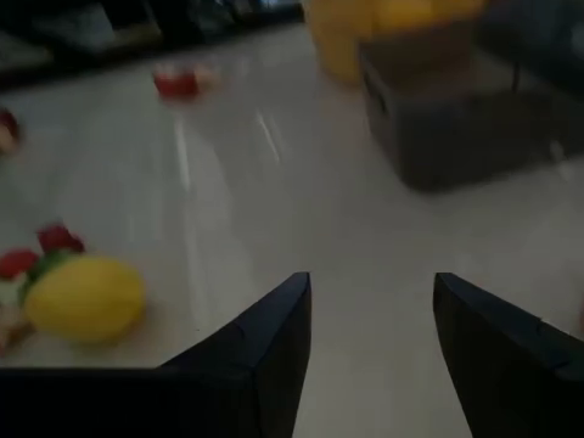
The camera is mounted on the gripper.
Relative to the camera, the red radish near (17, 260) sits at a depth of 10.9in.
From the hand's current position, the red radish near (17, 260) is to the left.
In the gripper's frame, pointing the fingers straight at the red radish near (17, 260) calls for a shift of 9.4in to the left and 2.6in down.
